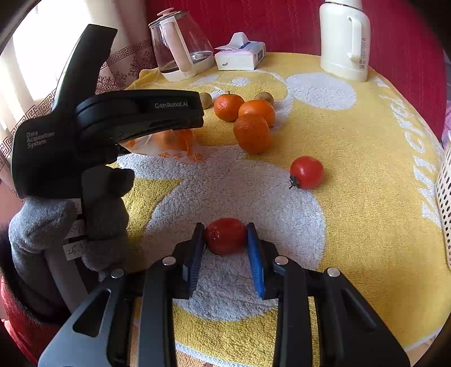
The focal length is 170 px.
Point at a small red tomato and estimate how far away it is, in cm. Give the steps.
Pixel: (225, 236)
Endpoints: (226, 217), (226, 256)
Size in pixels = 256 - 217 = 39 px
True size ≈ 2.7 cm
Distance = focal length * true size / size in pixels = 170 * 2.7 / 39 = 11.8 cm
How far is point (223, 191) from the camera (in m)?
0.153
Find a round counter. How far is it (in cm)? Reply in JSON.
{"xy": [352, 158], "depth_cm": 14.2}
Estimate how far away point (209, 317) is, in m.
0.091
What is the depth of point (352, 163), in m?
0.138
